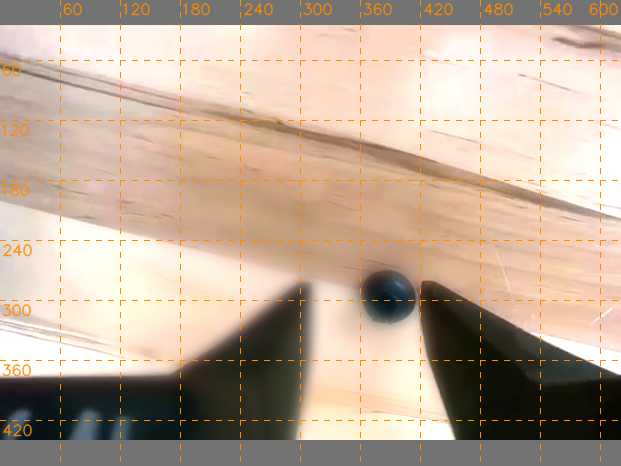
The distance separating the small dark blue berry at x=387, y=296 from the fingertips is 4 millimeters.
